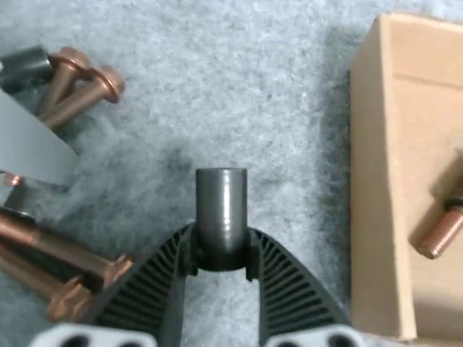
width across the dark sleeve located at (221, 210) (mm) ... 19
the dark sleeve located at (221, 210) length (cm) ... 4
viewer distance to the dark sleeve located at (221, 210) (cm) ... 12
